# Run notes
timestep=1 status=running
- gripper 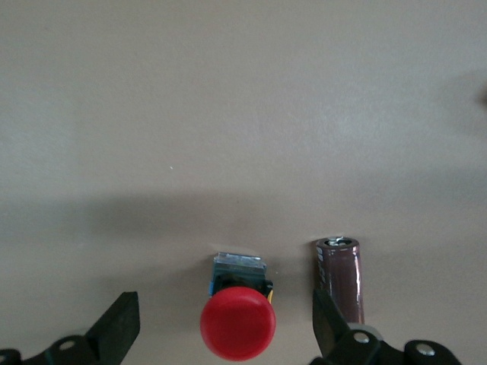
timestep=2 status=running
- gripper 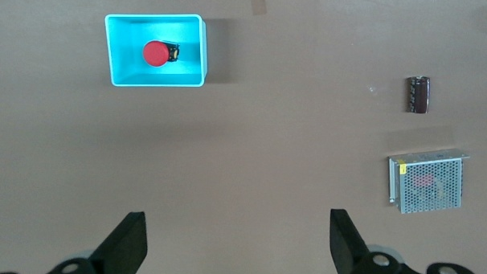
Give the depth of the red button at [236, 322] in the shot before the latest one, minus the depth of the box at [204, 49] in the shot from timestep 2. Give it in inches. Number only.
-13.9
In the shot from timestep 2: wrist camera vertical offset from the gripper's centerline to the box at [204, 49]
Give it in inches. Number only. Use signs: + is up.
4.5
